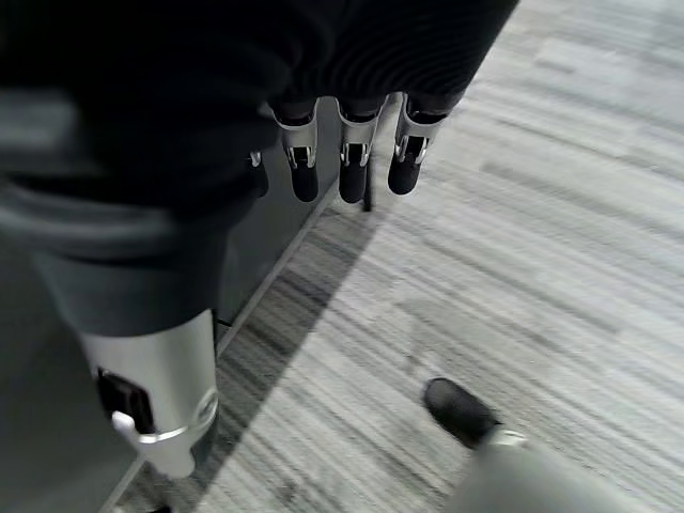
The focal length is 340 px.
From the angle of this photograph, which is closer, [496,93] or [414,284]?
[414,284]

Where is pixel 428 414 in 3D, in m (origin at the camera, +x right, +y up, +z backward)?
(0.159, -0.218, -0.516)

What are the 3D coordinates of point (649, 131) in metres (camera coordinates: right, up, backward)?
(0.612, 0.260, -0.631)

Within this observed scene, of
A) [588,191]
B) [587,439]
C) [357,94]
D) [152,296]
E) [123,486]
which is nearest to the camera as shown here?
[152,296]

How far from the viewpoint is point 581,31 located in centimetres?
75.8

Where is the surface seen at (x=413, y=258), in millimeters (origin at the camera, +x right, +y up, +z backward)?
(162, 23, -615)

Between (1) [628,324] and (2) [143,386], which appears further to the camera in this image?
(1) [628,324]

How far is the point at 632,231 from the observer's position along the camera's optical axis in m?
0.566

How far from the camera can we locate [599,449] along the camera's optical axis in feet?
1.512

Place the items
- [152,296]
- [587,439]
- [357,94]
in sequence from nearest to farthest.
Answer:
1. [152,296]
2. [357,94]
3. [587,439]

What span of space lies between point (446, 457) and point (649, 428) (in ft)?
0.909

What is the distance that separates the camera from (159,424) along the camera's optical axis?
8.1 centimetres

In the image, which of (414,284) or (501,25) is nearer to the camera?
(501,25)

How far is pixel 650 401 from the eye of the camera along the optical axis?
470 mm

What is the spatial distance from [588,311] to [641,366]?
98 millimetres

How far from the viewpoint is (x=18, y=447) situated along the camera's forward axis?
212 mm

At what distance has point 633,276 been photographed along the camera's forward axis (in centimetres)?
53.8

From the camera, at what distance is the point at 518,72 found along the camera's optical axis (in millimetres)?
741

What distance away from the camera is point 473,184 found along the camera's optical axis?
652mm

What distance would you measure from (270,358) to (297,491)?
20.2 cm

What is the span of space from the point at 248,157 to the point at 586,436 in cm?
60.9

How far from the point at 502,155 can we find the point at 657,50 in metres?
0.437

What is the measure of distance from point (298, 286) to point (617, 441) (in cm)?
52.3
